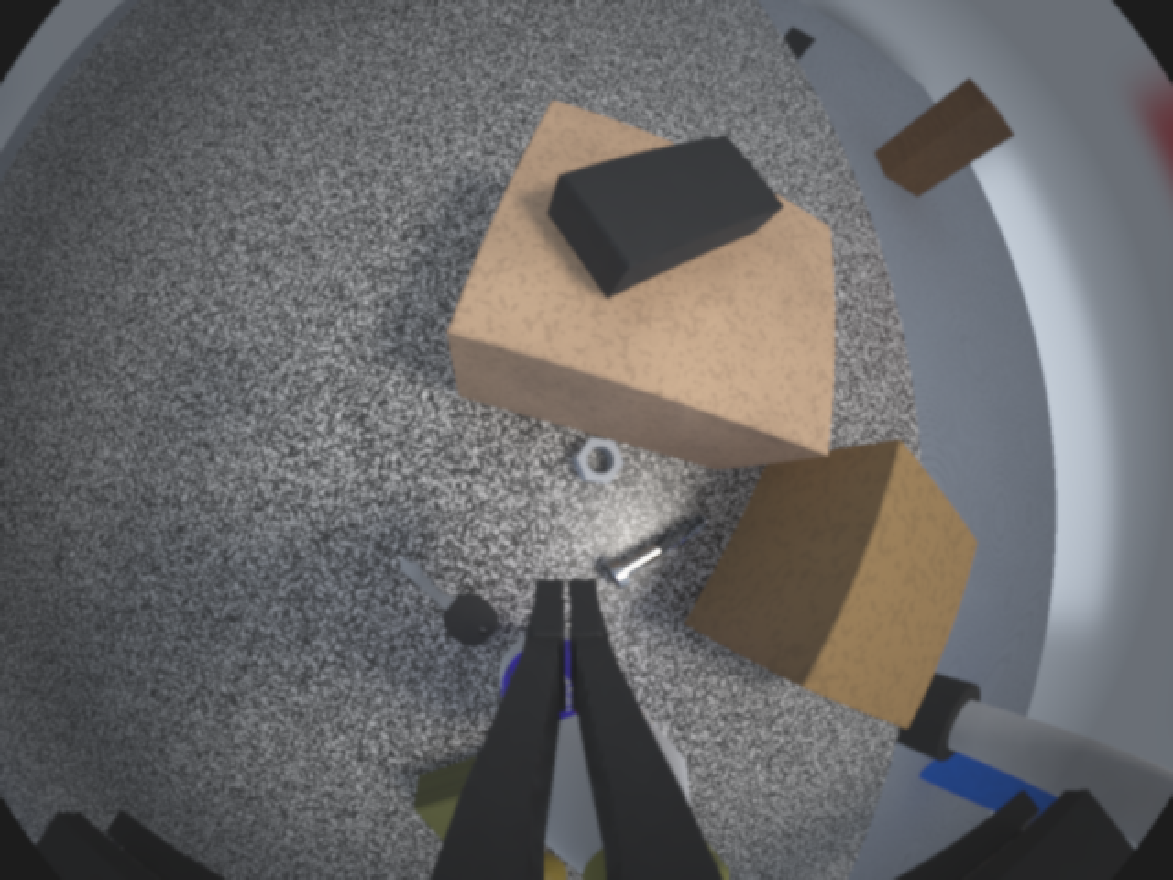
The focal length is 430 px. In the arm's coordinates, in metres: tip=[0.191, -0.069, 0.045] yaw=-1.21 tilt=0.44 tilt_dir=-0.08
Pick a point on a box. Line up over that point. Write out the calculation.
Box: at (657, 341)
Where the gripper would land: (524, 560)
Gap right in the picture: about 0.031 m
Gap up in the picture: about 0.076 m
Picture right, in the arm's axes = (cos(yaw), sin(yaw)) = (cos(-1.21), sin(-1.21)) = (0.353, -0.936)
Picture up, in the arm's axes = (-sin(yaw), cos(yaw)) = (0.936, 0.353)
Move = gap right * picture right + gap up * picture up = 0.031 * (0.353, -0.936) + 0.076 * (0.936, 0.353) = (0.082, -0.002) m
Target = tip + move = (0.191, -0.069) + (0.082, -0.002) = (0.273, -0.071) m
Distance to move = sqrt(0.082^2 + (-0.002)^2) = 0.082 m
Lined up already (within 0.02 m)? 0.082 >= 0.02, so no
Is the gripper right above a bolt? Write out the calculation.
Bolt: at (651, 552)
Where the gripper would land: (524, 560)
Gap right in the picture: about 0.056 m
Gap up in the picture: about 0.002 m
Picture right, in the arm's axes = (cos(yaw), sin(yaw)) = (cos(-1.21), sin(-1.21)) = (0.353, -0.936)
Picture up, in the arm's axes = (-sin(yaw), cos(yaw)) = (0.936, 0.353)
Move = gap right * picture right + gap up * picture up = 0.056 * (0.353, -0.936) + 0.002 * (0.936, 0.353) = (0.022, -0.052) m
Target = tip + move = (0.191, -0.069) + (0.022, -0.052) = (0.213, -0.121) m
Distance to move = sqrt(0.022^2 + (-0.052)^2) = 0.056 m
Lined up (within 0.02 m)? 0.056 >= 0.02, so no
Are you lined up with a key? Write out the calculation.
Key: at (457, 609)
Where the gripper would land: (524, 560)
Gap right in the picture: about -0.032 m
Gap up in the picture: about -0.022 m
Picture right, in the arm's axes = (cos(yaw), sin(yaw)) = (cos(-1.21), sin(-1.21)) = (0.353, -0.936)
Picture up, in the arm's axes = (-sin(yaw), cos(yaw)) = (0.936, 0.353)
Move = gap right * picture right + gap up * picture up = -0.032 * (0.353, -0.936) + (-0.022) * (0.936, 0.353) = (-0.032, 0.022) m
Target = tip + move = (0.191, -0.069) + (-0.032, 0.022) = (0.159, -0.047) m
Distance to move = sqrt((-0.032)^2 + 0.022^2) = 0.039 m
Lined up (within 0.02 m)? 0.039 >= 0.02, so no
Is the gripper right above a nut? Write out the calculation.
Nut: at (607, 451)
Where the gripper would land: (524, 560)
Gap right in the picture: about 0.038 m
Gap up in the picture: about 0.050 m
Picture right, in the arm's axes = (cos(yaw), sin(yaw)) = (cos(-1.21), sin(-1.21)) = (0.353, -0.936)
Picture up, in the arm's axes = (-sin(yaw), cos(yaw)) = (0.936, 0.353)
Move = gap right * picture right + gap up * picture up = 0.038 * (0.353, -0.936) + 0.050 * (0.936, 0.353) = (0.060, -0.018) m
Target = tip + move = (0.191, -0.069) + (0.060, -0.018) = (0.251, -0.087) m
Distance to move = sqrt(0.060^2 + (-0.018)^2) = 0.063 m
Lined up (within 0.02 m)? 0.063 >= 0.02, so no
